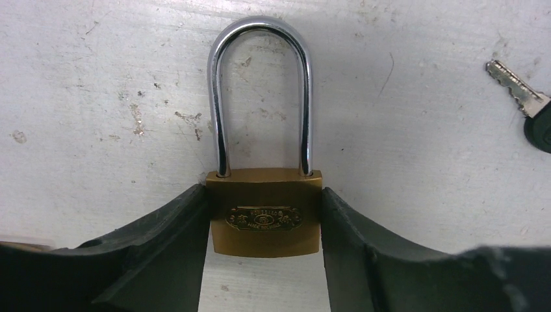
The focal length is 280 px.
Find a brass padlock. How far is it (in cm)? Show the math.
Pixel: (264, 198)
Endpoints: (214, 137), (311, 137)
Size in pixels = 311 − 214 = 97 px
Physical size ≈ 4.8 cm
Depth = focal length × physical size / size in pixels = 280 × 4.8 / 97 = 13.9 cm
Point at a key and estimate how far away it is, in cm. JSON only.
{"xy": [534, 102], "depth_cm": 13.2}
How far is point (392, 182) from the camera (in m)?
0.15
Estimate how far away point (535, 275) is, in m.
0.03
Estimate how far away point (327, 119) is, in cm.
13.7
